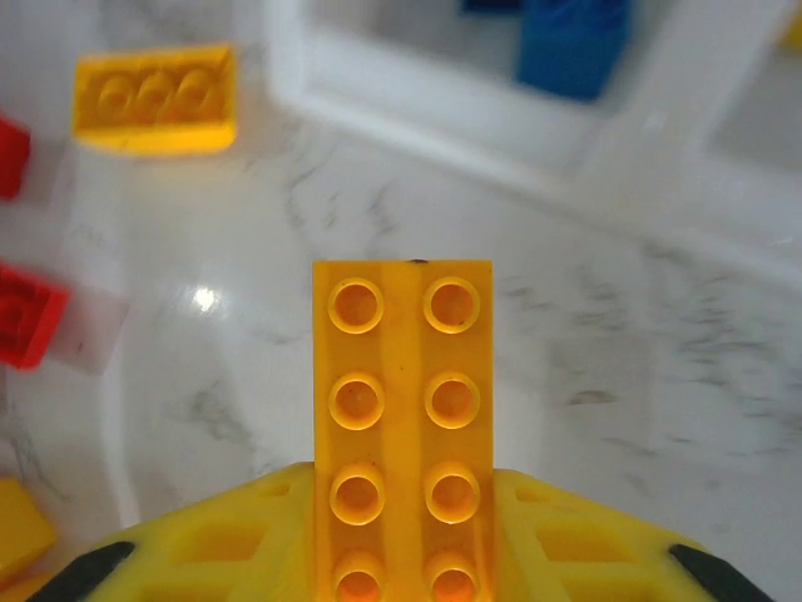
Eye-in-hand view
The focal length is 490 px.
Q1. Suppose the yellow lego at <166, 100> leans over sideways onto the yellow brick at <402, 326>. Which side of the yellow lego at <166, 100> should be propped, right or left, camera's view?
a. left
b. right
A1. b

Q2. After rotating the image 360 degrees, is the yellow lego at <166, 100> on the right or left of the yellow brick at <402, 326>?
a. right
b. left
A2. b

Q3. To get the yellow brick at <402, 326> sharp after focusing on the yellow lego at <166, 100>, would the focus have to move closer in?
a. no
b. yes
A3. b

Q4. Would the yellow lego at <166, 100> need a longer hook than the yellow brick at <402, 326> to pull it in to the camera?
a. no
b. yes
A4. b

